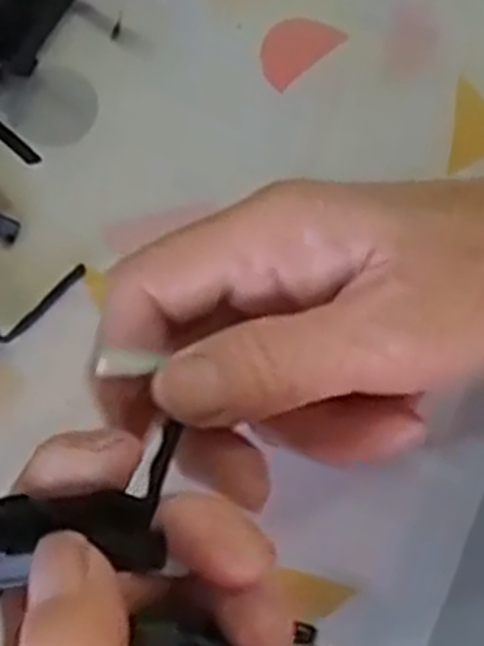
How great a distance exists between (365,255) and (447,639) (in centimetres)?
13.8

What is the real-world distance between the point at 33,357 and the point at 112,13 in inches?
5.26

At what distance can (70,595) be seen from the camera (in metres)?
0.191

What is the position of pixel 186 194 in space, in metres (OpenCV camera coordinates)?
(-0.019, -0.043, 0.349)

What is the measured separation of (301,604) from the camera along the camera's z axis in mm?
303

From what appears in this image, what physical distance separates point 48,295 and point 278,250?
0.129 meters

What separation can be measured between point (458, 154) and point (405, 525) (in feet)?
0.423

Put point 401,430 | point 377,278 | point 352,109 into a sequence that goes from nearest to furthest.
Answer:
point 377,278 → point 401,430 → point 352,109

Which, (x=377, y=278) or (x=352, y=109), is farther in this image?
(x=352, y=109)

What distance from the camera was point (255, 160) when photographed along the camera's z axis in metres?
0.348

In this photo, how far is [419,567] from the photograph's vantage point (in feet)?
1.016

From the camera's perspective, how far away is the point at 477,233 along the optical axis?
0.234m

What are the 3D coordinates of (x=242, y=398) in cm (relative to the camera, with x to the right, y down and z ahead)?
(0.0, 1.8, 23.4)

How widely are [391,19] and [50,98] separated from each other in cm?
12.7

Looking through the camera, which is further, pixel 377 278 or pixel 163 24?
pixel 163 24

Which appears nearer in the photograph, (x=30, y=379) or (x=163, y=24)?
(x=30, y=379)

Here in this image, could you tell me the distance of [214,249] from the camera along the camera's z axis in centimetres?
24.2

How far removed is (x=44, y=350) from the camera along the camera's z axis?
339mm

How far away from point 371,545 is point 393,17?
0.627 ft

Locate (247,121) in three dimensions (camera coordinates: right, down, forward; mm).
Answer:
(2, -68, 350)

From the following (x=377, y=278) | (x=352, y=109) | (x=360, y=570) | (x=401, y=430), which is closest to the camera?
(x=377, y=278)

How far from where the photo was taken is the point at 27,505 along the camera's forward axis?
225 millimetres

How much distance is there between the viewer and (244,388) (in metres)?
0.234
